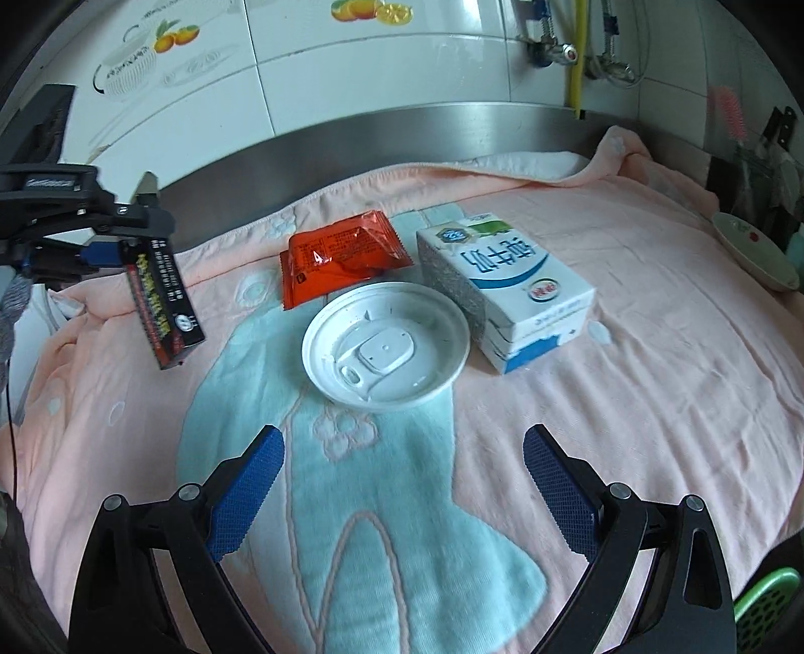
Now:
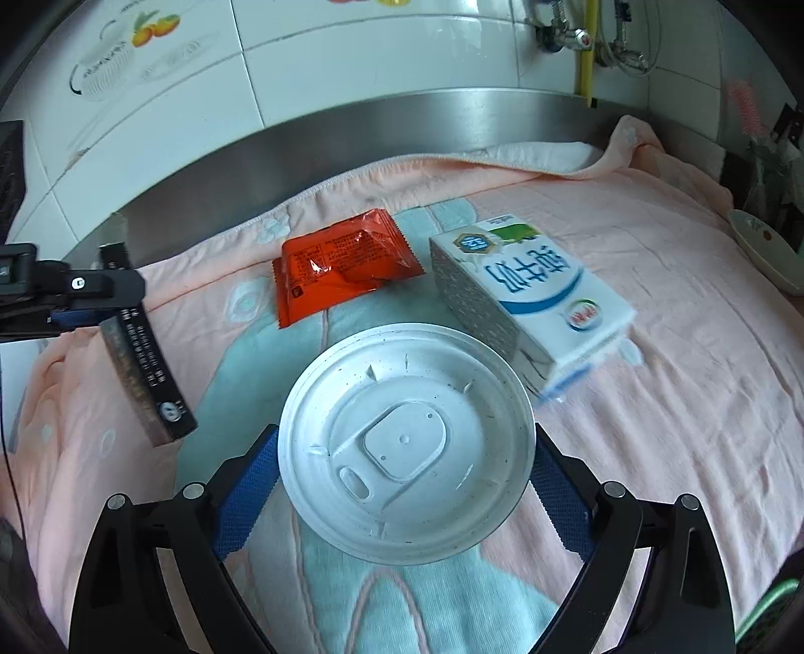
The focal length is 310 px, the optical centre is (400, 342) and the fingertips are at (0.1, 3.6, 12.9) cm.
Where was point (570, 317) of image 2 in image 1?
[532, 291]
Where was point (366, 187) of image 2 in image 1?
[366, 192]
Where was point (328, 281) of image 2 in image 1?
[329, 270]
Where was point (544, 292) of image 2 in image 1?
[510, 272]
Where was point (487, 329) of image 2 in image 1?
[462, 305]
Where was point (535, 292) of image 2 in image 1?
[502, 272]
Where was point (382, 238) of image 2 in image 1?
[377, 234]
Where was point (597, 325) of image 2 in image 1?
[555, 297]
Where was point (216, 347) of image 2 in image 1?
[226, 326]
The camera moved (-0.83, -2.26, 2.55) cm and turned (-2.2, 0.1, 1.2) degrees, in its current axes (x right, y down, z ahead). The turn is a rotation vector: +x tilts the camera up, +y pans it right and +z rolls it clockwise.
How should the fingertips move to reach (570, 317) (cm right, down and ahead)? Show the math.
Same point in image 1: (532, 291)
Lens distortion: significant, but it mostly cancels in the depth
Corrected for the turn = (532, 291) rotated by (2.2, -0.1, -1.2) degrees = (531, 276)
Disparity in y = 276 - 317 = -41 px
Pixels from centre = 276 - 342 = -66 px
Depth = (focal length * move down - pixels from centre * move ahead) / disparity = (310 * (-2.26) - (-66) * 2.55) / (-41) = (-700.6 - (-168.3)) / (-41) = -532.3 / (-41) = 13.0 cm
Right of the camera: about 8.0 cm
Down from the camera: about -1.2 cm
From the fingertips = (right, down, depth) - fingertips = (8.0, -1.2, 13.0) - (0.1, 3.6, 12.9) = (7.9, -4.8, 0.1) cm
Would the fingertips close on that exact spot? no
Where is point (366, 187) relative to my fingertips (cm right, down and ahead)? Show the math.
Same point in image 1: (366, 192)
Lens distortion: small
Corrected for the turn = (366, 192) rotated by (2.2, -0.1, -1.2) degrees = (361, 178)
Disparity in y = 178 - 187 = -9 px, too small to triangulate
Depth by eye: about 29.6 cm
Right of the camera: about -3.6 cm
Down from the camera: about -16.4 cm
From the fingertips = (right, down, depth) - fingertips = (-3.6, -16.4, 29.6) - (0.1, 3.6, 12.9) = (-3.7, -20.0, 16.7) cm
Would the fingertips close on that exact spot? no
